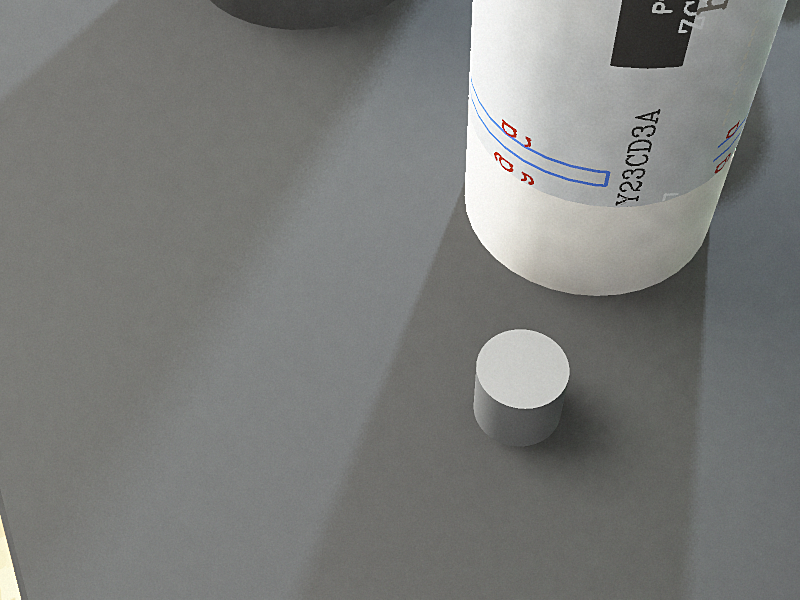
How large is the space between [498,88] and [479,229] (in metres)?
0.061

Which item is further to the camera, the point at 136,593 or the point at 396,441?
the point at 396,441

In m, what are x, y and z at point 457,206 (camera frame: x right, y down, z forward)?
(0.018, -0.029, 0.329)

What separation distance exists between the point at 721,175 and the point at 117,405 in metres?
0.176

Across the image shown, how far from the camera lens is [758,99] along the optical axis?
1.158 ft

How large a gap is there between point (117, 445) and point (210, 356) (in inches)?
1.40

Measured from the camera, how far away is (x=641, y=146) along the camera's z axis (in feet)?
0.843

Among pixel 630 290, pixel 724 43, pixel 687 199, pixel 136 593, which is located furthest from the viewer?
pixel 630 290

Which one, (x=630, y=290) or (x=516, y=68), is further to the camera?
(x=630, y=290)

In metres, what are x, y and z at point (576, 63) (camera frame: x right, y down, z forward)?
(0.040, -0.054, 0.240)

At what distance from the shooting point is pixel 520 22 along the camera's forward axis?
24.2cm

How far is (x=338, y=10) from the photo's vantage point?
1.225 ft

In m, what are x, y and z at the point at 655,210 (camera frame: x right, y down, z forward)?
(0.067, -0.024, 0.279)

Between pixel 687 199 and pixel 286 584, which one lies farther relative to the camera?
pixel 687 199

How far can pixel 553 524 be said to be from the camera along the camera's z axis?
268 mm

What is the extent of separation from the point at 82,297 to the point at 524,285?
0.130 m

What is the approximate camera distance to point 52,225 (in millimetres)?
328

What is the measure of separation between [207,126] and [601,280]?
0.141 metres

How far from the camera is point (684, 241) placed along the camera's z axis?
0.300m

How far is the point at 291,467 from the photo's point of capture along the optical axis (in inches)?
10.98

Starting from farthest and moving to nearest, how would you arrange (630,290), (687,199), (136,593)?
(630,290), (687,199), (136,593)

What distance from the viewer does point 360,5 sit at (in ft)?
1.233

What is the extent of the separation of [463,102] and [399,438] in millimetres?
128
